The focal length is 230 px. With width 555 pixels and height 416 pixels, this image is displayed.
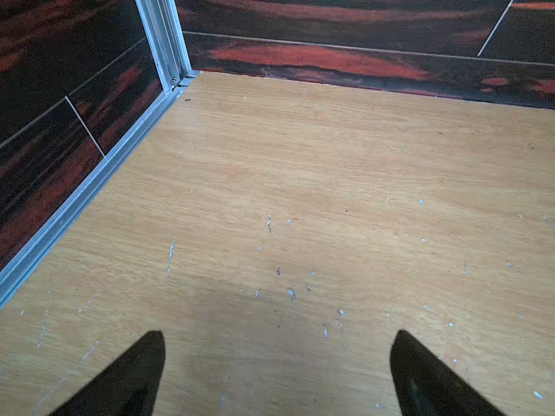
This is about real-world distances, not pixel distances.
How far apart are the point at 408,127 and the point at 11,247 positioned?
47.0cm

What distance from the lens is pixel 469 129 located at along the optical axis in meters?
0.308

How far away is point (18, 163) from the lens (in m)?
0.233

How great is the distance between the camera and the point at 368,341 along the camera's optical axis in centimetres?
15.8

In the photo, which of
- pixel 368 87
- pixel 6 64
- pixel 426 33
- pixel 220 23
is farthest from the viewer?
pixel 368 87

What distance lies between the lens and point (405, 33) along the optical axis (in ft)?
1.025

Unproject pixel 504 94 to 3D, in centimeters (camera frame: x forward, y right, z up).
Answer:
(34.7, 32.8, 15.4)

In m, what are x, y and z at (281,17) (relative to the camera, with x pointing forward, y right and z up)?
(0.324, 0.005, 0.245)

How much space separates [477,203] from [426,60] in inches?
8.40

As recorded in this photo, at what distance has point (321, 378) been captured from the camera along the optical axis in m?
0.145

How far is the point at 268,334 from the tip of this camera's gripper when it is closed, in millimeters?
71

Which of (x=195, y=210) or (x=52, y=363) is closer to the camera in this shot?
(x=52, y=363)

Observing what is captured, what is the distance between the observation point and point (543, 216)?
8.87 inches

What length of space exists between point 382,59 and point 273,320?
0.359 meters

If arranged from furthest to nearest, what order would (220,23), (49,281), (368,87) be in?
(368,87) → (220,23) → (49,281)

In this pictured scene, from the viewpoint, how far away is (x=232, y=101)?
34.2 cm

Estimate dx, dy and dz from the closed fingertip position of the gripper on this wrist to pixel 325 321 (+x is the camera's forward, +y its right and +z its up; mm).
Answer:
(70, 36, -24)

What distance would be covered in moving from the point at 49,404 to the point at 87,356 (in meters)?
0.026

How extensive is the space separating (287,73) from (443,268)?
12.99 inches

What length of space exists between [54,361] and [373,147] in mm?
332

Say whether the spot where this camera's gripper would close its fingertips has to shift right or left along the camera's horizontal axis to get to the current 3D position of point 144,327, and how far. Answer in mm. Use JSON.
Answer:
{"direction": "left", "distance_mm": 90}

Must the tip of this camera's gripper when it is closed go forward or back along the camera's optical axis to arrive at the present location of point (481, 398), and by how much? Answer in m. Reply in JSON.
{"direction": "back", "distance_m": 0.030}

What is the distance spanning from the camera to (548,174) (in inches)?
10.23

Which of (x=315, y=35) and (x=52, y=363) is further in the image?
(x=315, y=35)

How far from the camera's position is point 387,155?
0.272 metres

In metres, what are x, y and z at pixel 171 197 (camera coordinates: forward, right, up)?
(0.231, -0.106, 0.010)

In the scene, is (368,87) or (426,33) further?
(368,87)
